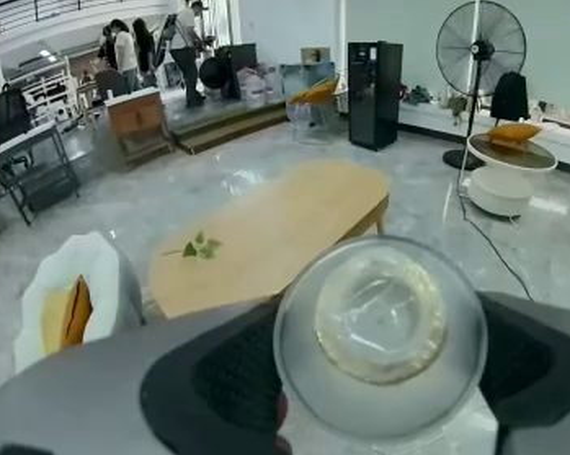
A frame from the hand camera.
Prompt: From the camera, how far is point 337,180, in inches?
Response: ~44.1 in

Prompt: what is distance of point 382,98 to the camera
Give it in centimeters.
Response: ~204.9 cm

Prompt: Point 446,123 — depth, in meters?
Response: ~2.212 m

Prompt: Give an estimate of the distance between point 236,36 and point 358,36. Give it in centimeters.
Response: ~358.0 cm

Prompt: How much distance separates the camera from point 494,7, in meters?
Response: ~0.904 m

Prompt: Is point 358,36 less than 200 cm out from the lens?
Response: no

